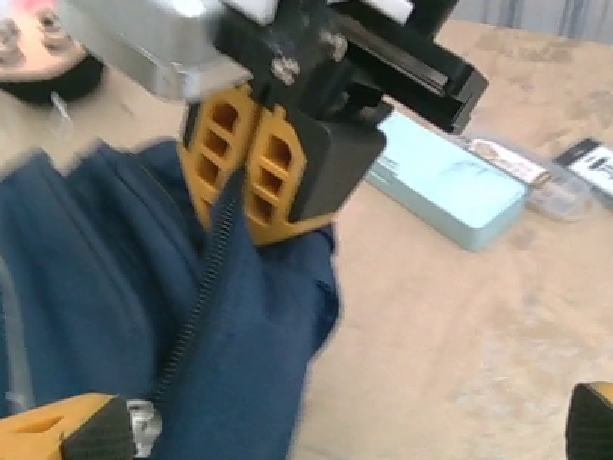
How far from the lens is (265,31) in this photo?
0.135m

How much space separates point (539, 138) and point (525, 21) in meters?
0.270

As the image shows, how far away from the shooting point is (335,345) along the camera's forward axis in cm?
38.9

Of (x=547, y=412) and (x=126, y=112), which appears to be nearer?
(x=547, y=412)

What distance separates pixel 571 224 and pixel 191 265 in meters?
0.344

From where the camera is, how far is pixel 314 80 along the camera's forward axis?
0.542 feet

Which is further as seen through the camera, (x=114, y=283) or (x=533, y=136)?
(x=533, y=136)

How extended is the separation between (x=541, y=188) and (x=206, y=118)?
35.7 cm

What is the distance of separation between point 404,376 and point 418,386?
0.035 ft

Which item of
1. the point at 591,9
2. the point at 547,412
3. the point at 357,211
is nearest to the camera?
the point at 547,412

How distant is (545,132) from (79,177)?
43.7 centimetres

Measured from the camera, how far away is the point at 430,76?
16.3cm

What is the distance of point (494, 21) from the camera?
0.729 meters

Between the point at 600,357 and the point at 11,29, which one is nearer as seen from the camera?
the point at 600,357

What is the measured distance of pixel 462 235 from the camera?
16.92 inches

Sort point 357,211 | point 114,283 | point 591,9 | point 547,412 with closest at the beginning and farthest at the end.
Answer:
1. point 114,283
2. point 547,412
3. point 357,211
4. point 591,9

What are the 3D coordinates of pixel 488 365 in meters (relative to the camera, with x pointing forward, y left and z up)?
(0.368, -0.114, -0.084)

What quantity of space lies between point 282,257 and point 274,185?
0.034 m

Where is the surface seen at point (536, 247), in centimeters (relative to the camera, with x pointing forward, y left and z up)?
(43.0, -17.0, -1.3)

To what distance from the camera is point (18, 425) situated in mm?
83

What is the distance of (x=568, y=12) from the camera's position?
0.678 m

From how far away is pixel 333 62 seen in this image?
0.534 feet

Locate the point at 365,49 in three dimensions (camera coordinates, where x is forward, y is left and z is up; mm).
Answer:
(164, -17, 51)
